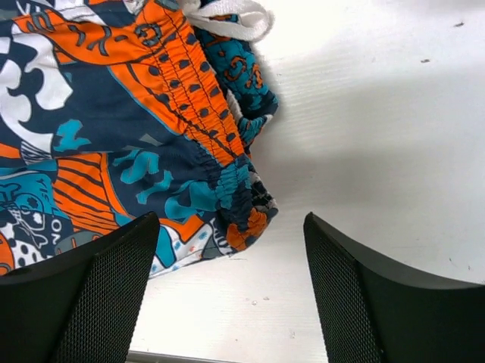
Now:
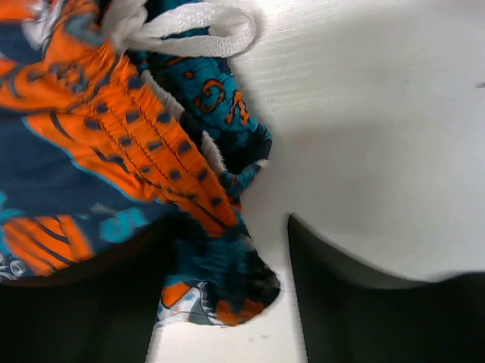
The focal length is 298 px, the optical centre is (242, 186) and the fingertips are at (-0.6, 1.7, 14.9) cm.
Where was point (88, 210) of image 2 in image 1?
[138, 139]
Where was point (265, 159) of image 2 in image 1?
[272, 115]
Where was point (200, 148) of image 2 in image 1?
[225, 97]
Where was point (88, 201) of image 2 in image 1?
[139, 132]
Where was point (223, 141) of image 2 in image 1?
[242, 102]
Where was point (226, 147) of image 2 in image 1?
[244, 108]
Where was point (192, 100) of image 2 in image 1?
[221, 72]
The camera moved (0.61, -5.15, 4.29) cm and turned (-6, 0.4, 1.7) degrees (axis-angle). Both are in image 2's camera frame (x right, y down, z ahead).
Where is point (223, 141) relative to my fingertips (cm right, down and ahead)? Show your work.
In image 1: (242, 102)
Lens distortion: small
Without the rotation = (242, 102) rotated by (6, -0.4, -1.7) degrees = (237, 67)
Disparity in y = 67 - 141 = -74 px
Pixels from centre = 67 - 186 = -119 px
Depth = (focal length × move down - pixels from centre × move ahead) / disparity = (298 × (-5.15) - (-119) × 4.29) / (-74) = (-1534.7 - (-510.51)) / (-74) = -1024.19 / (-74) = 13.8 cm
Right of the camera = (x - centre x) × depth / focal length = (223 - 242) × 13.8 / 298 = -0.9 cm
Down from the camera = (y - centre y) × depth / focal length = (141 - 186) × 13.8 / 298 = -2.1 cm
From the fingertips = (right, down, depth) - fingertips = (-0.9, -2.1, 13.8) - (-0.6, 1.7, 14.9) = (-0.3, -3.8, -1.1) cm
Between the fingers? no
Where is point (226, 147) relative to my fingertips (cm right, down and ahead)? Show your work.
In image 1: (244, 108)
Lens distortion: small
Without the rotation = (244, 108) rotated by (6, -0.4, -1.7) degrees = (239, 74)
Disparity in y = 74 - 147 = -73 px
Pixels from centre = 74 - 186 = -112 px
Depth = (focal length × move down - pixels from centre × move ahead) / disparity = (298 × (-5.15) - (-112) × 4.29) / (-73) = (-1534.7 - (-480.48)) / (-73) = -1054.22 / (-73) = 14.4 cm
Right of the camera = (x - centre x) × depth / focal length = (226 - 242) × 14.4 / 298 = -0.8 cm
Down from the camera = (y - centre y) × depth / focal length = (147 - 186) × 14.4 / 298 = -1.9 cm
From the fingertips = (right, down, depth) - fingertips = (-0.8, -1.9, 14.4) - (-0.6, 1.7, 14.9) = (-0.2, -3.6, -0.5) cm
Between the fingers? no
